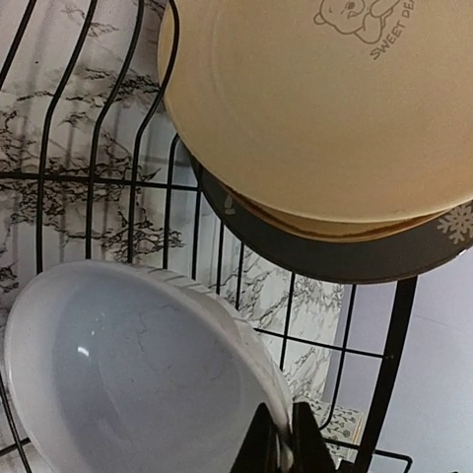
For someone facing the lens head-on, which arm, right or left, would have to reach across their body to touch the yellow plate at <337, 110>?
right
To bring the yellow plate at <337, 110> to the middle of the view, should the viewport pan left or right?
right
